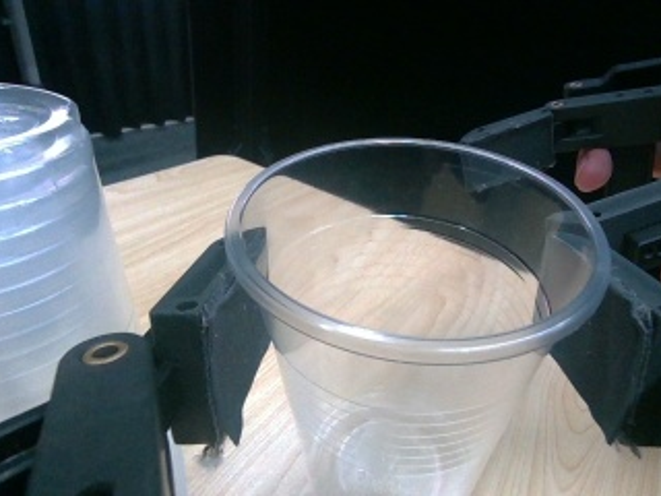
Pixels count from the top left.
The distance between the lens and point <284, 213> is 100 millimetres.
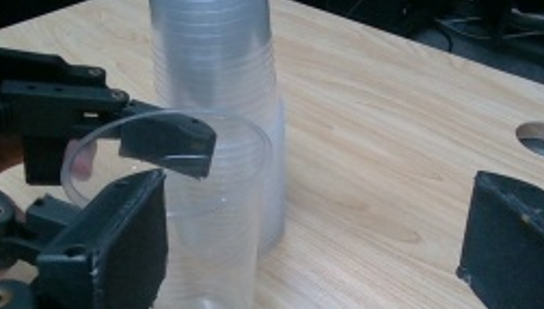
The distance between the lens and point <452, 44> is 1847 millimetres.
